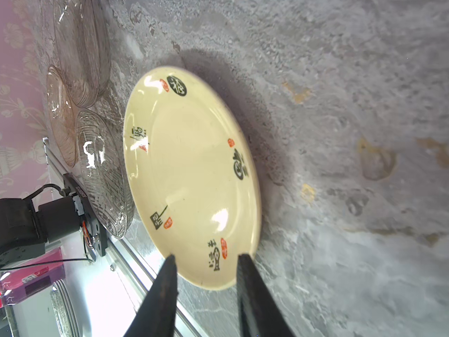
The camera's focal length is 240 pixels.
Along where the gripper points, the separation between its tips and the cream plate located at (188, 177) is four inches.
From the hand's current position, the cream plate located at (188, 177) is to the left.
